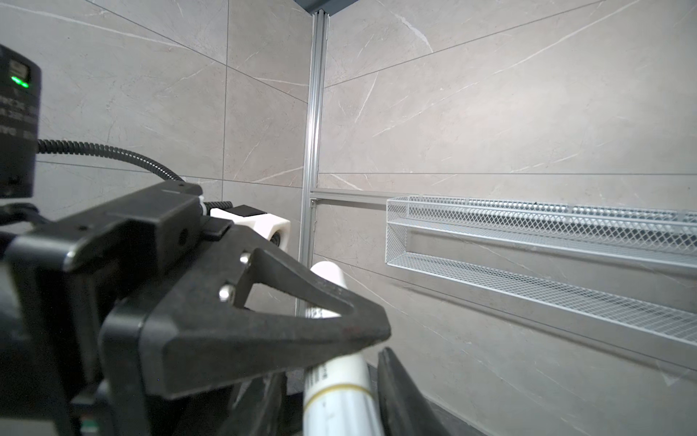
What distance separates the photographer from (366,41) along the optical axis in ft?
2.267

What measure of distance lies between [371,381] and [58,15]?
25.51 inches

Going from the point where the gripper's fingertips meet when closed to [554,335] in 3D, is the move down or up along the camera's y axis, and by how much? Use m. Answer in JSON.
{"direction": "down", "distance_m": 0.145}

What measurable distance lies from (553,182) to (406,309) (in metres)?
0.388

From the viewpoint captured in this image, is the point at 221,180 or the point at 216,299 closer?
the point at 216,299

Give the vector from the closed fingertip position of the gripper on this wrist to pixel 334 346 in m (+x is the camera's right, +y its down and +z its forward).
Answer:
(0.001, -0.010, -0.012)

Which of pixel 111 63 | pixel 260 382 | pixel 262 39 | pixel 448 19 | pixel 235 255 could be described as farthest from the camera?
pixel 262 39

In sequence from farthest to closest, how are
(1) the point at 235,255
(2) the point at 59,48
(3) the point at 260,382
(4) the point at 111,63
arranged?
(4) the point at 111,63 → (2) the point at 59,48 → (1) the point at 235,255 → (3) the point at 260,382

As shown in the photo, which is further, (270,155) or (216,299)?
(270,155)

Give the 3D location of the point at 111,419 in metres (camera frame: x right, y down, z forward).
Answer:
(-0.061, 0.052, 0.067)

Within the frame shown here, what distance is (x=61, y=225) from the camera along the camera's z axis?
0.061 metres

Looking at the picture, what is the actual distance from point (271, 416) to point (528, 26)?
0.666 metres

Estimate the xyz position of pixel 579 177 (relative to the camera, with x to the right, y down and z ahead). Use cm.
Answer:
(41.8, -6.5, 41.3)

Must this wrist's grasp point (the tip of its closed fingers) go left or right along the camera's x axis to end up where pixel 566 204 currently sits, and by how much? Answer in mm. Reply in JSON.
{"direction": "right", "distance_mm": 386}

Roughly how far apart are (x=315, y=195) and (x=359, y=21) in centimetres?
49.1

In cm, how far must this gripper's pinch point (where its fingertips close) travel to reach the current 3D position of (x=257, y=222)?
10.4

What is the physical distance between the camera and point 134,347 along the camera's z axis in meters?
0.059

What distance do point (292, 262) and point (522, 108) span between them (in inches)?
21.89

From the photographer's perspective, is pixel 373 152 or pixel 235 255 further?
pixel 373 152

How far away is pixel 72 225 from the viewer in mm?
62

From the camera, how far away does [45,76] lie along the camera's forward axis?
383mm

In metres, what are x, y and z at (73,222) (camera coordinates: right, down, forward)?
(-0.068, 0.001, 0.064)

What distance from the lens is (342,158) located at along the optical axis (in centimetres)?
75.0

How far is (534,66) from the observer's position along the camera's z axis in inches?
17.65

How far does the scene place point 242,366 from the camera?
0.070 m

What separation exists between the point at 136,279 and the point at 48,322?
0.76 inches

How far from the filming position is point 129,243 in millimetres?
72
